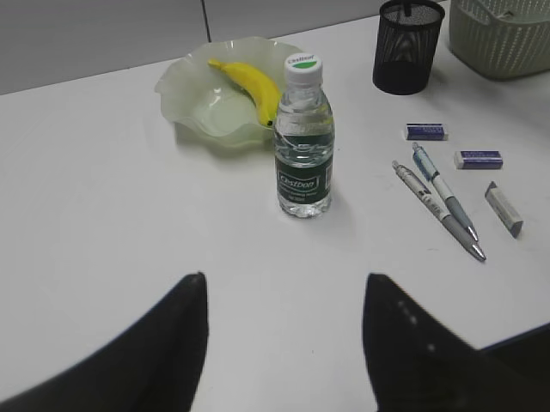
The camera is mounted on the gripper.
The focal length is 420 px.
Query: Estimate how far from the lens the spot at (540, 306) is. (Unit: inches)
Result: 14.6
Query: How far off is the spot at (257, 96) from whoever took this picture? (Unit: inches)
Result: 21.7
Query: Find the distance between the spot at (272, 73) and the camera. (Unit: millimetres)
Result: 597
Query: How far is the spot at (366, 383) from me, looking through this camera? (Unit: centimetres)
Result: 33.5
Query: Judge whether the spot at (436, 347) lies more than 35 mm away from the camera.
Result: Yep.
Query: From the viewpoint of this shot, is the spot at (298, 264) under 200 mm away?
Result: Nope.
